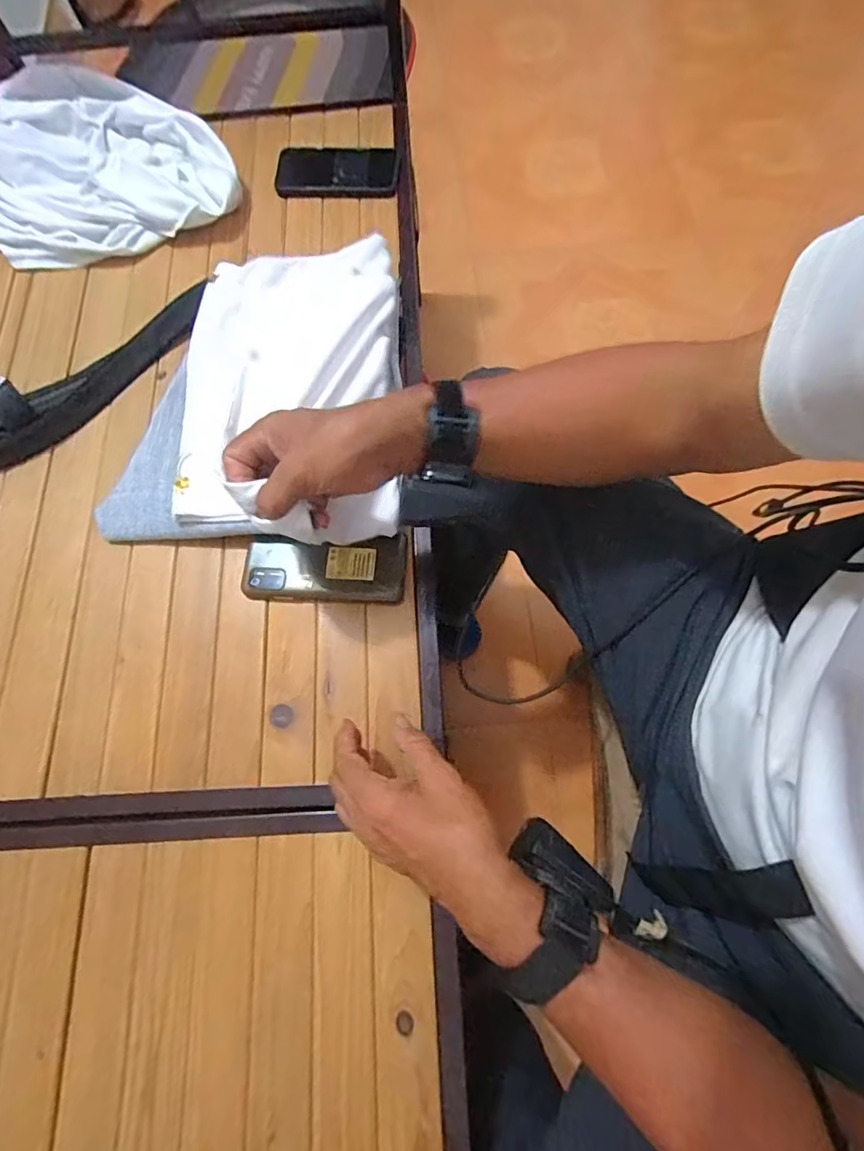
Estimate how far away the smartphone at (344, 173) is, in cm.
68.1
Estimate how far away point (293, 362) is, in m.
0.508
